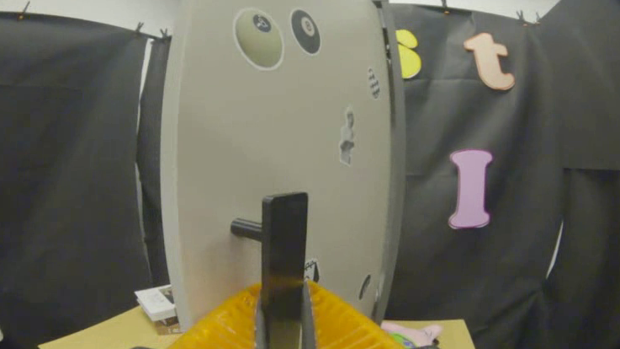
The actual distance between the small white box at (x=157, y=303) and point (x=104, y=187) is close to 59 cm.
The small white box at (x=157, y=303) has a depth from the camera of 64 cm.
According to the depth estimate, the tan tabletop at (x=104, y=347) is 44 cm from the camera.
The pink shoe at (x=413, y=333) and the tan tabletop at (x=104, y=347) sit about 90 cm from each other.
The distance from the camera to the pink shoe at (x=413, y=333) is 58 cm.
